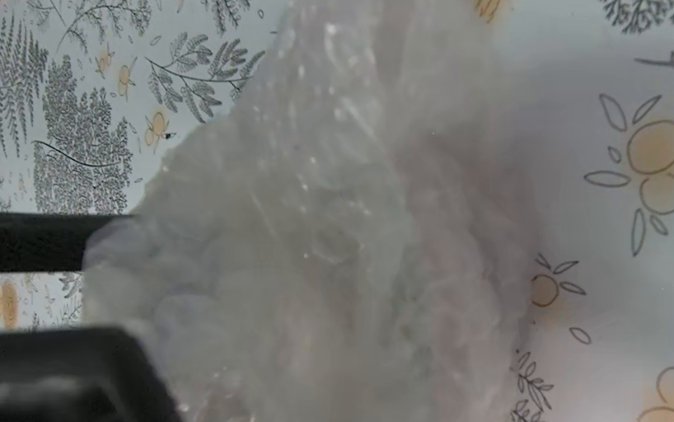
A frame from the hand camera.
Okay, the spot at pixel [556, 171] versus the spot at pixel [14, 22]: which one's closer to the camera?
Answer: spot at pixel [556, 171]
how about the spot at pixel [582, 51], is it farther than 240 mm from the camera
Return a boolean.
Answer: false
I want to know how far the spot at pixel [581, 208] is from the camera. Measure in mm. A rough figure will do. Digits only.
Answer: 130
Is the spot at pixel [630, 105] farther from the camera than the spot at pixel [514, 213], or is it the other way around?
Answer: spot at pixel [514, 213]
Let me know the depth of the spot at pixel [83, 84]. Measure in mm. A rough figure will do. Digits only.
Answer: 360
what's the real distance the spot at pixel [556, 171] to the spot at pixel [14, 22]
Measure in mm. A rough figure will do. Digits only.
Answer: 450
